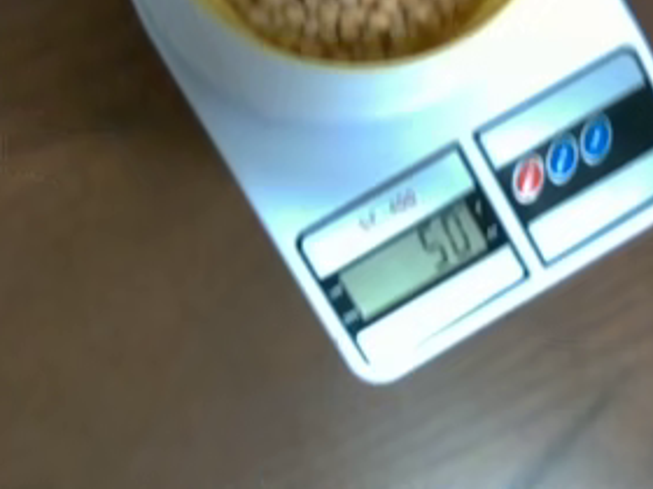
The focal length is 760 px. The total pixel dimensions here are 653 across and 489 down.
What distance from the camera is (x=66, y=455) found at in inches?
11.32

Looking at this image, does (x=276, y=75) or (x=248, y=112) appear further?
(x=248, y=112)

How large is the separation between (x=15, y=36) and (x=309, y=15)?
124mm

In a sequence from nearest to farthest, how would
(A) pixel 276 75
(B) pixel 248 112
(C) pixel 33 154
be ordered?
(A) pixel 276 75 < (B) pixel 248 112 < (C) pixel 33 154

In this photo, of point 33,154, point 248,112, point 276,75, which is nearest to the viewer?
point 276,75

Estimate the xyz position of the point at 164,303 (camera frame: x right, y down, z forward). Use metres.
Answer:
(-0.059, 0.023, 0.290)

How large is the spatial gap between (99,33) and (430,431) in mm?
193

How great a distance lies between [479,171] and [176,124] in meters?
0.114

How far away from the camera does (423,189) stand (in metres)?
0.268

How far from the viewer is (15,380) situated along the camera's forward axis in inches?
11.44

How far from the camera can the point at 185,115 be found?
295mm

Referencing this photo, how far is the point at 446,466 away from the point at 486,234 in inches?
3.55

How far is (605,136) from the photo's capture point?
0.879 ft

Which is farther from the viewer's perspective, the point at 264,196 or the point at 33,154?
the point at 33,154

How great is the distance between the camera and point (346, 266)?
26.8 centimetres

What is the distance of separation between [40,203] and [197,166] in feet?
0.192

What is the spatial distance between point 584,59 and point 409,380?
0.134 metres

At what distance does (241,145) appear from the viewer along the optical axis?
0.880ft

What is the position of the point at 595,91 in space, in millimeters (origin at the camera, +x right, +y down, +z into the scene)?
(97, -55, 268)

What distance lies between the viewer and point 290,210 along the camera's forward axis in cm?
26.8

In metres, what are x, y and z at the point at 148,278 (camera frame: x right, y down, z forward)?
(-0.065, 0.013, 0.291)

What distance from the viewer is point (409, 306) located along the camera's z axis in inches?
10.58

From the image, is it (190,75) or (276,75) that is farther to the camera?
(190,75)
